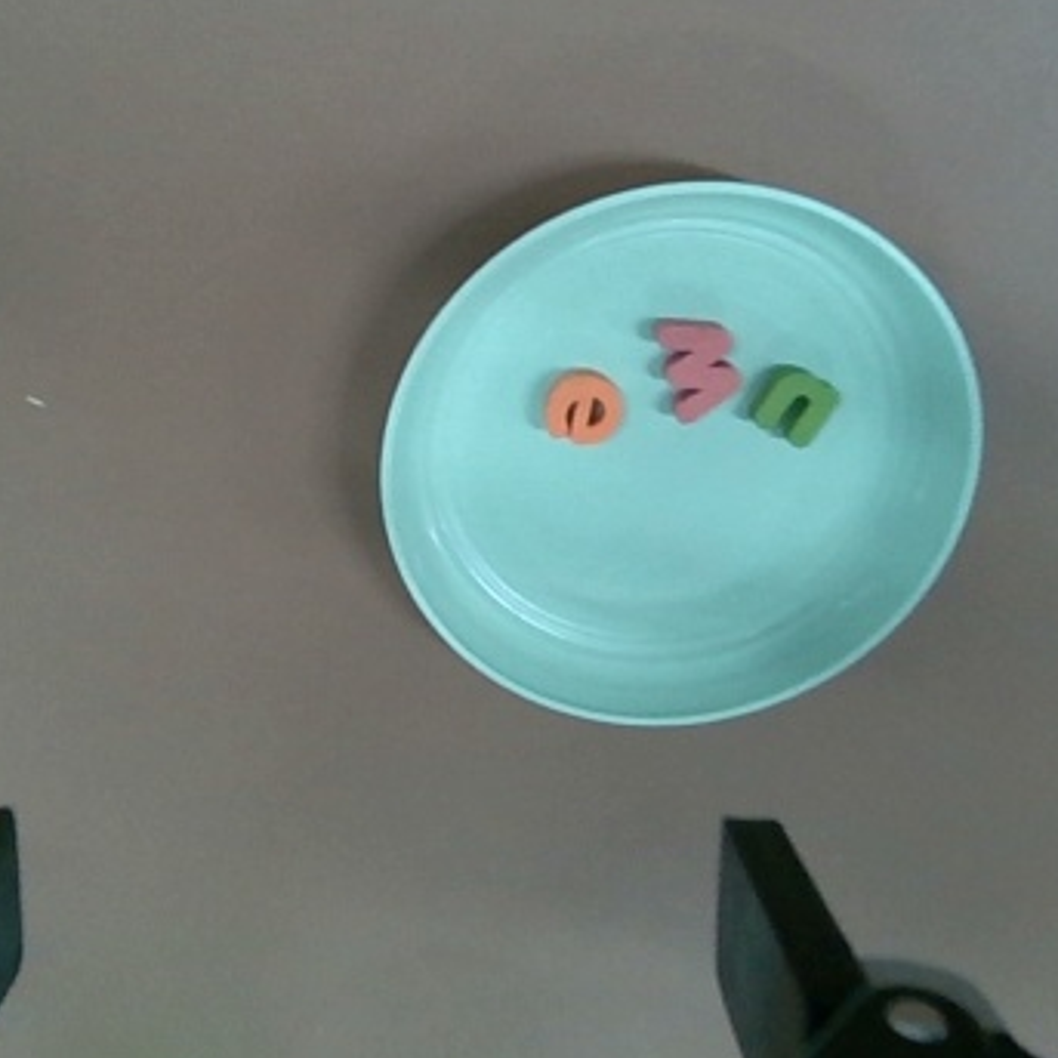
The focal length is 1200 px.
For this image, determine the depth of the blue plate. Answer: In camera coordinates, the blue plate has a depth of 43.3 cm.
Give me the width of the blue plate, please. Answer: From the image, the width of the blue plate is estimated at 19.6 cm.
